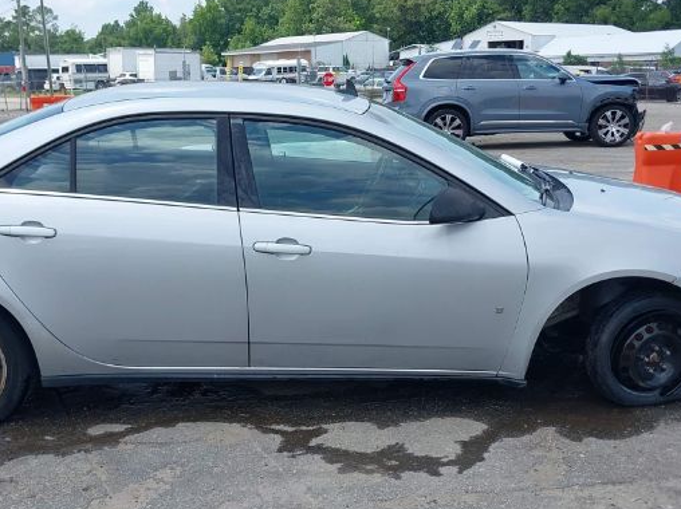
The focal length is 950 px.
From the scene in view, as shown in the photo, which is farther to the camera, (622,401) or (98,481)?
(622,401)

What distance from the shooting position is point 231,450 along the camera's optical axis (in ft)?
14.0

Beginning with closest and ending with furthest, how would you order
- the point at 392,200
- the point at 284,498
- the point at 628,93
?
the point at 284,498, the point at 392,200, the point at 628,93

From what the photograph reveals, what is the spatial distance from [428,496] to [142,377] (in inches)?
59.4

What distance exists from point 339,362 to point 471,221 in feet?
2.90

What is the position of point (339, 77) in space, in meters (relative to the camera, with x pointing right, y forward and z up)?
(-0.08, 50.49, 9.23)

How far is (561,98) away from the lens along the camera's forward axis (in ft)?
58.5

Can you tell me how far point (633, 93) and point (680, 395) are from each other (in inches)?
560

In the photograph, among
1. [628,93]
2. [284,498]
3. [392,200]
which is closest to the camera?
[284,498]

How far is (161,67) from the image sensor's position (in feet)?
196

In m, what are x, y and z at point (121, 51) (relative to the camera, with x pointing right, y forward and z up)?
(-15.30, 66.24, 14.16)

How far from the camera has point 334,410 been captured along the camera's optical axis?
4.76 meters

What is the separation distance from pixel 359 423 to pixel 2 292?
1.81 metres

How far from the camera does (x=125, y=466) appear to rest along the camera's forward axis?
410 cm

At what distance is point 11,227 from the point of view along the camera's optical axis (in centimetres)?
429

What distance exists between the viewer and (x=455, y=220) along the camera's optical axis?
4.35 m

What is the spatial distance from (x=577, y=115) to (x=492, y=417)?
14123mm

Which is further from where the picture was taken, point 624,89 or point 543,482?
point 624,89

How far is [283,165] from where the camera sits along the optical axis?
4489 millimetres

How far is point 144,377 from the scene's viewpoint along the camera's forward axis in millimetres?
4490

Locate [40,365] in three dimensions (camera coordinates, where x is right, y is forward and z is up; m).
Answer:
(-1.43, 4.42, -0.53)

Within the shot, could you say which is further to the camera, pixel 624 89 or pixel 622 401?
pixel 624 89

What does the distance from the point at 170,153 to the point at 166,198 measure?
0.23 m
